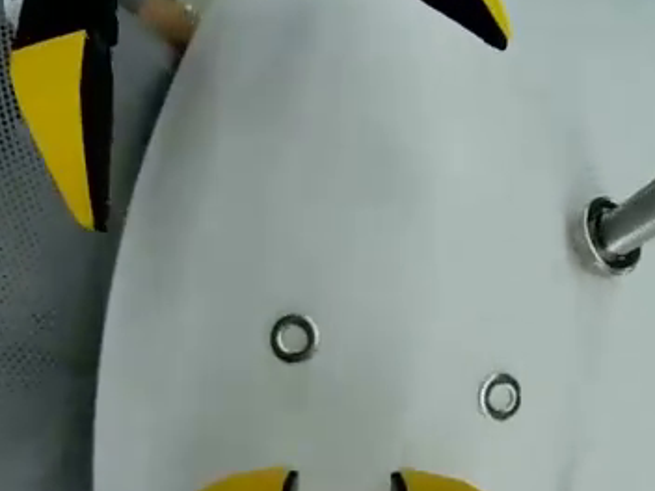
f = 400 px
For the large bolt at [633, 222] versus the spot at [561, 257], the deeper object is the spot at [561, 257].
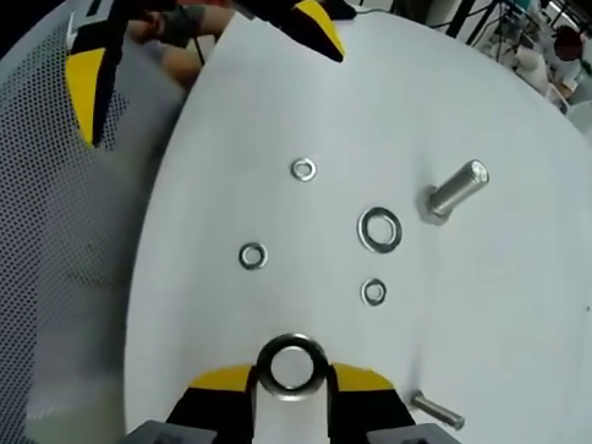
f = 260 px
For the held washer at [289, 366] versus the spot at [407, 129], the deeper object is the spot at [407, 129].
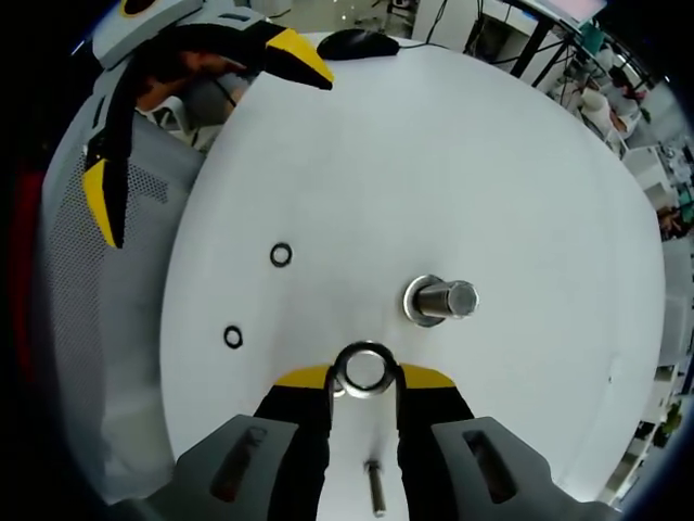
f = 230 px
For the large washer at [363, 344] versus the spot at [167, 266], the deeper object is the spot at [167, 266].
